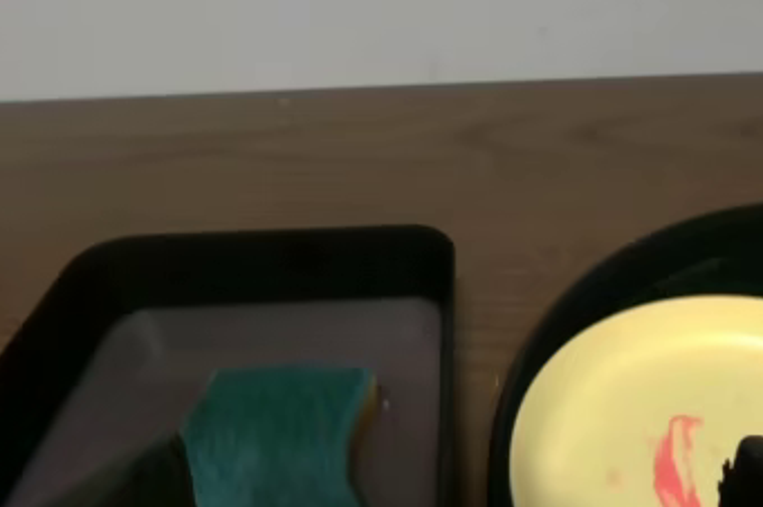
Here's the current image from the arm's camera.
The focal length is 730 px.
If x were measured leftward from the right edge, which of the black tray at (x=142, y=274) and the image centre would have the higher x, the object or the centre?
the object
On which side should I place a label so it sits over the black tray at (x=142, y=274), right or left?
left
